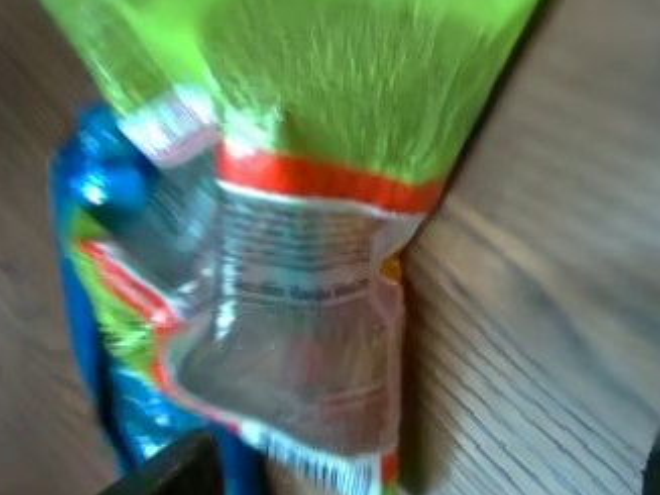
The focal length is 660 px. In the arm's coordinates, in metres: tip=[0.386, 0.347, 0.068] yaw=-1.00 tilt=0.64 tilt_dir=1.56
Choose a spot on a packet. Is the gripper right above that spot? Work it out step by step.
Packet: pixel (289, 3)
Spot straight below the gripper: (590, 348)
Offset right in the image ~ -0.055 m
Offset up in the image ~ 0.078 m
Image right, in the arm's axes = (cos(yaw), sin(yaw)) = (cos(-1.00), sin(-1.00)) = (0.540, -0.841)
Image up, in the arm's axes = (-sin(yaw), cos(yaw)) = (0.841, 0.540)
Move = offset right * image right + offset up * image up = -0.055 * (0.540, -0.841) + 0.078 * (0.841, 0.540) = (0.036, 0.088) m
New position = tip + move = (0.386, 0.347) + (0.036, 0.088) = (0.422, 0.435) m
Length of the move = sqrt(0.036**2 + 0.088**2) = 0.095 m
Lined up (within 0.02 m)? 0.095 >= 0.02, so no
